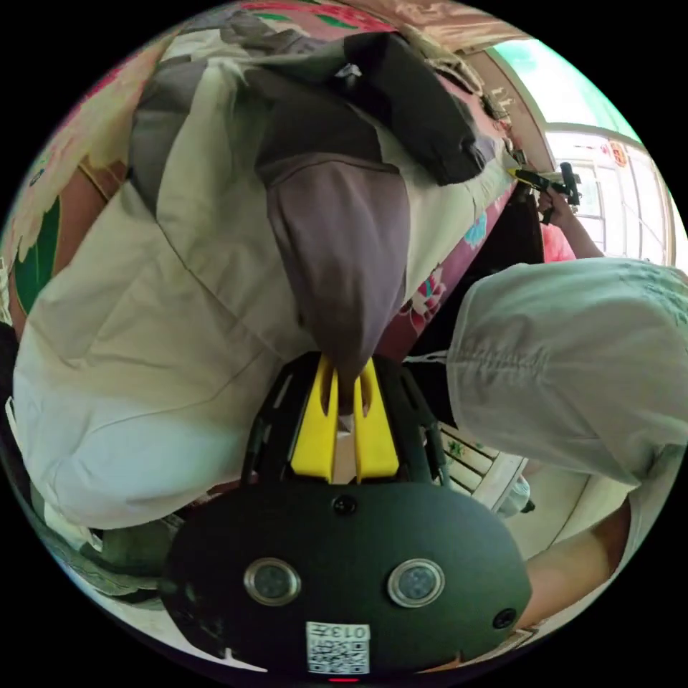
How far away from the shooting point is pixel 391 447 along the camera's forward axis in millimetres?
67

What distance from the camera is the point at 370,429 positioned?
0.07m

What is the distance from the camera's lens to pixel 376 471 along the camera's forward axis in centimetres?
6.1

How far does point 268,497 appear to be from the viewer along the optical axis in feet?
0.15

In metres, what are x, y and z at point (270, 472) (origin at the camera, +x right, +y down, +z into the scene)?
(-0.026, 0.042, 0.058)

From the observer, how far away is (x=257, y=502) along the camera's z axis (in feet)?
0.14

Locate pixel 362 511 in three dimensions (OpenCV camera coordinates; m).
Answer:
(0.004, 0.043, 0.043)

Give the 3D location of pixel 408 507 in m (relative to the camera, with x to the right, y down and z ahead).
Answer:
(0.017, 0.043, 0.044)

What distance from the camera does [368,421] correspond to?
7.8 centimetres

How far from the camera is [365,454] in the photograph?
0.07 m

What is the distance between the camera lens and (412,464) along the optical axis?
6.1 cm

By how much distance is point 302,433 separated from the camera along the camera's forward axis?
0.07 metres

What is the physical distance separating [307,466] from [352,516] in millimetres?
25
